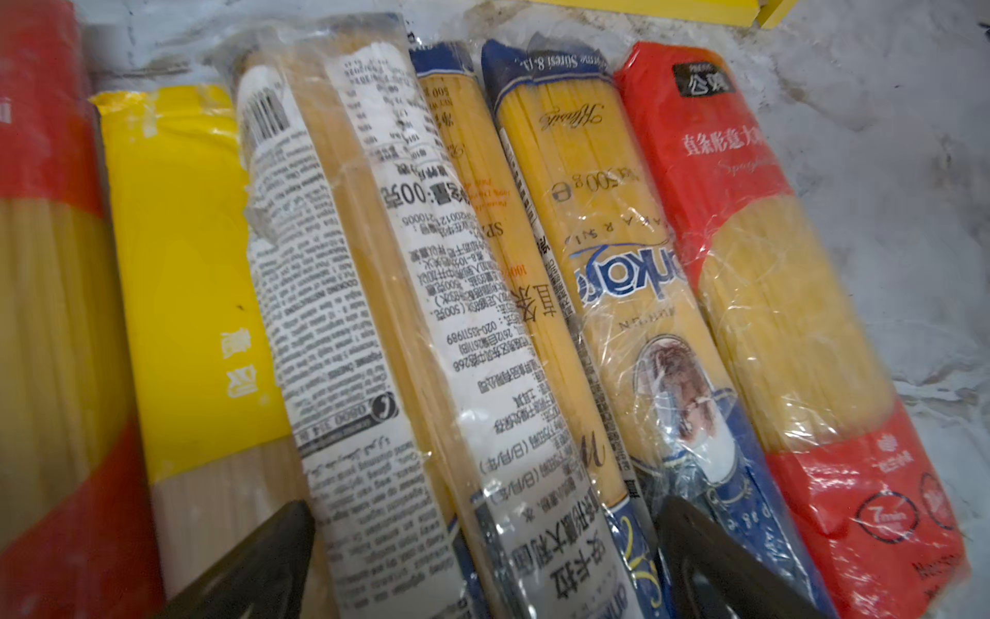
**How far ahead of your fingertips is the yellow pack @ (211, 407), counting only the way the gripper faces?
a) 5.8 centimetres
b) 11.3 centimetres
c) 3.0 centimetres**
c) 3.0 centimetres

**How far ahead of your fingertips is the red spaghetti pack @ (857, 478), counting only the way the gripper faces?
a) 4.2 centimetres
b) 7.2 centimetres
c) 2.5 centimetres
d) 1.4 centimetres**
a) 4.2 centimetres

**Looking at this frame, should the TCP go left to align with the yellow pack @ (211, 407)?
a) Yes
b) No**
a) Yes

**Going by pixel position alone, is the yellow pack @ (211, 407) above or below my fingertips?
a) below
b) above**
b) above

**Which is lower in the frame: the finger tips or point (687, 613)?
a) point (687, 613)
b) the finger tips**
a) point (687, 613)

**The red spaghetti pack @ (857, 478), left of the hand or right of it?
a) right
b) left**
a) right

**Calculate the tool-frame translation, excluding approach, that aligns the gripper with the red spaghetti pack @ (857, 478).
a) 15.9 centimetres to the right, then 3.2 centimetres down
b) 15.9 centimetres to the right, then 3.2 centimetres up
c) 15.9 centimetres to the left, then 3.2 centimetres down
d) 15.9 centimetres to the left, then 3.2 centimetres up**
a) 15.9 centimetres to the right, then 3.2 centimetres down

